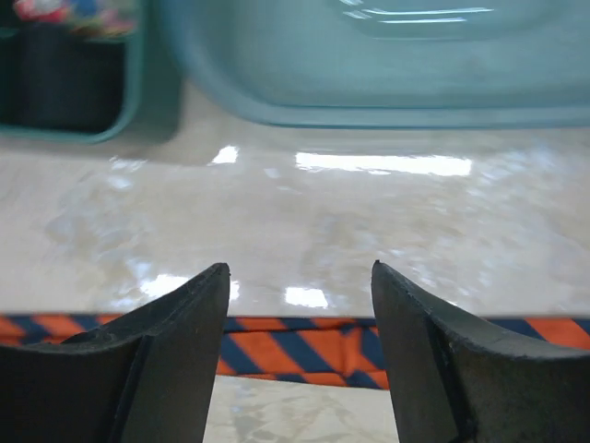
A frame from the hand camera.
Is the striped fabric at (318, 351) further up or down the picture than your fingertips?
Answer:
down
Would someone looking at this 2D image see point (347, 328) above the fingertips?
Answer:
nope
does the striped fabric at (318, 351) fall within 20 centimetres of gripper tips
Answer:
yep
